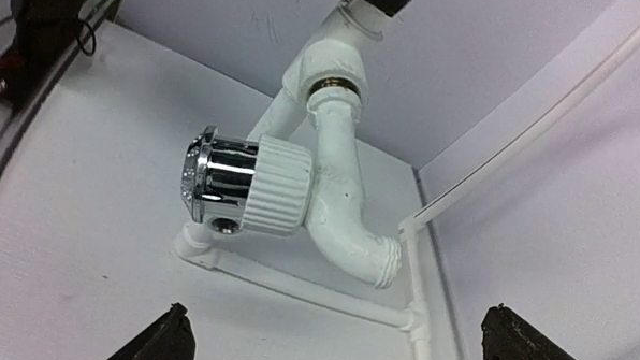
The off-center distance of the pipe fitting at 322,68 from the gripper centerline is 0.9 centimeters to the left.
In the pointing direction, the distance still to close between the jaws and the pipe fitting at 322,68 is 12.3 centimeters.
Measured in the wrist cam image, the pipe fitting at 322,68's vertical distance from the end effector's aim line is 4.2 centimeters up.
